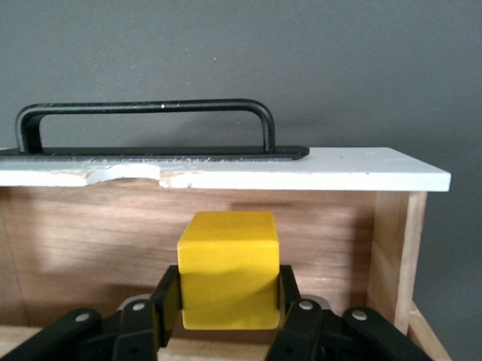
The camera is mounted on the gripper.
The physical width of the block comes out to 49 mm.
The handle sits 169 mm from the camera.
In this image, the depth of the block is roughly 144 mm.
